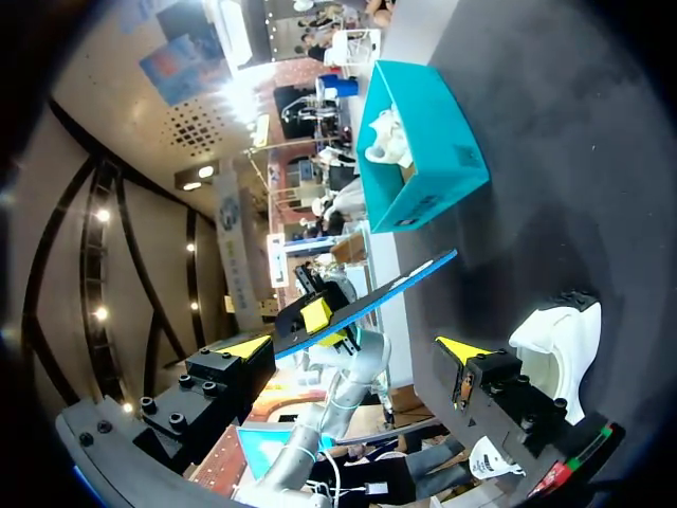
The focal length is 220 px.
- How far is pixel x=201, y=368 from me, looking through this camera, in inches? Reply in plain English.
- From where the picture was taken, pixel x=201, y=368 is about 2.4 inches away.
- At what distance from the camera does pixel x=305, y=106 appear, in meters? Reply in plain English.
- Pixel x=305, y=106 is at a depth of 4.978 meters.
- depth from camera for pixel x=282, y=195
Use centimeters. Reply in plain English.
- The distance between the lens and pixel x=282, y=195 is 625.9 centimeters.
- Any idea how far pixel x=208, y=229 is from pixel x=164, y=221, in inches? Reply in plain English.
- The straight-line distance between pixel x=208, y=229 and pixel x=164, y=221 is 69.0 inches.
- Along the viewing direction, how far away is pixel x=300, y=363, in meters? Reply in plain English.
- Pixel x=300, y=363 lies at roughly 1.327 meters from the camera.
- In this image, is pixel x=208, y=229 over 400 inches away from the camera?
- Nope.
